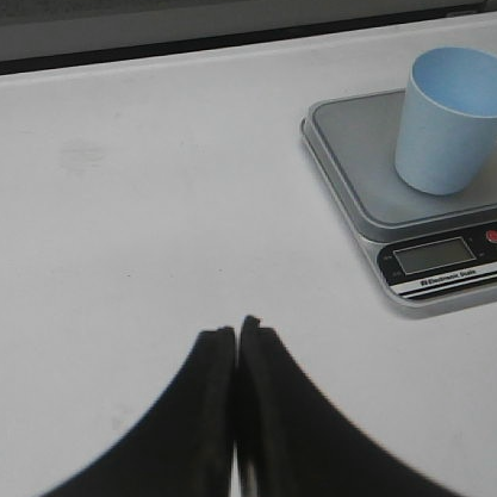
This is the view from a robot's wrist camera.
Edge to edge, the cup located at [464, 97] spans 7 cm.
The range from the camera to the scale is 42 cm.
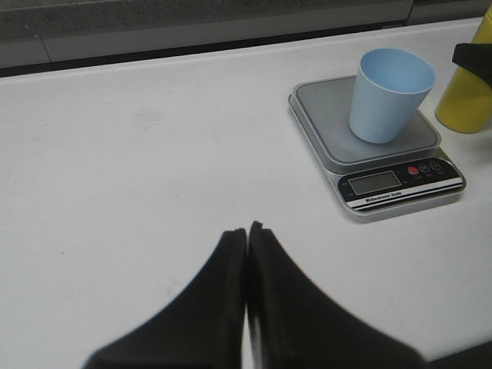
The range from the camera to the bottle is 48 cm.
